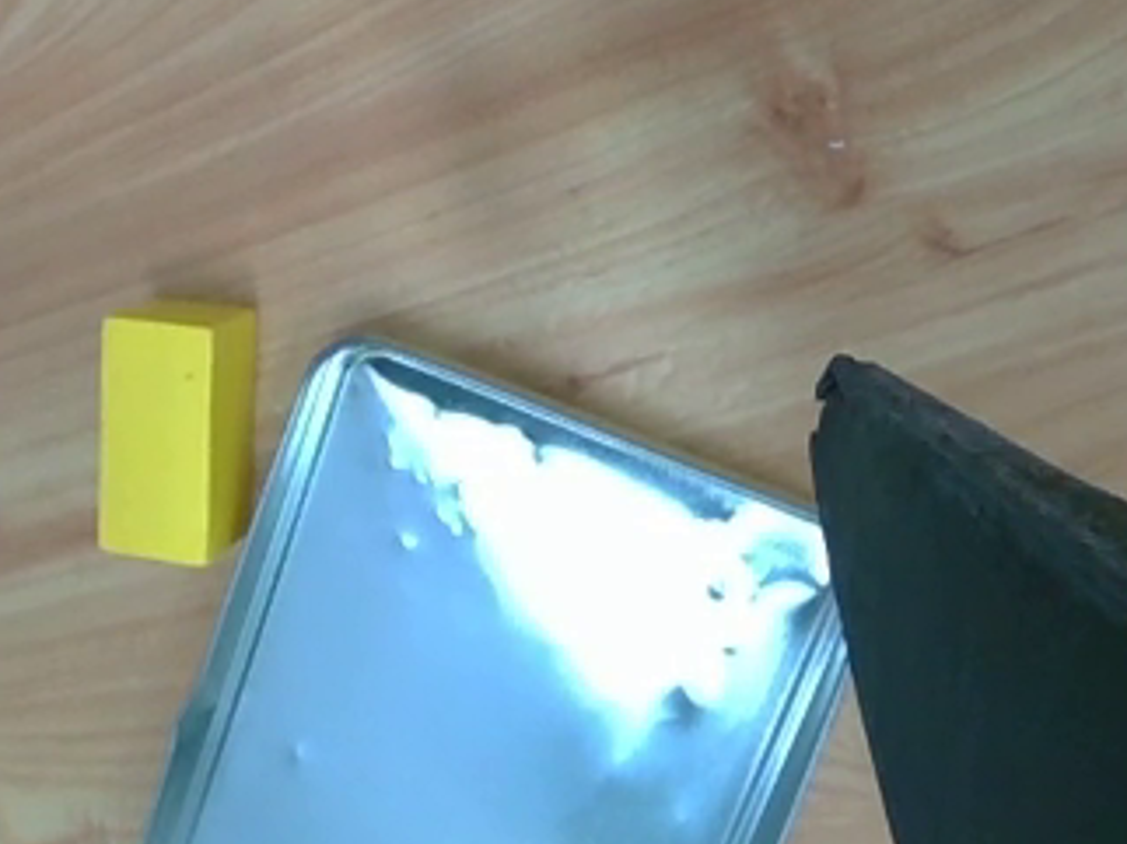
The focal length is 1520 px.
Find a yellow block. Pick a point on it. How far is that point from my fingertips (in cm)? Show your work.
Where the fingertips would meet: at (380, 388), depth ≈ 14.9 cm
Yellow block: at (176, 344), depth ≈ 30.5 cm
Ahead = object depth − fingertip depth = 30.5 − 14.9 = 15.6 cm
Right of the fingertips ≈ -4.2 cm
Down from the fingertips ≈ 1.0 cm
Total distance = √(ahead² + right² + down²) = √(15.6² + (-4.2)² + 1.0²) = 16.2 cm
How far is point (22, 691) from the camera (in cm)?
35.4
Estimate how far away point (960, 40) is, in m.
0.280
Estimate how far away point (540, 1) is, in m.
0.302
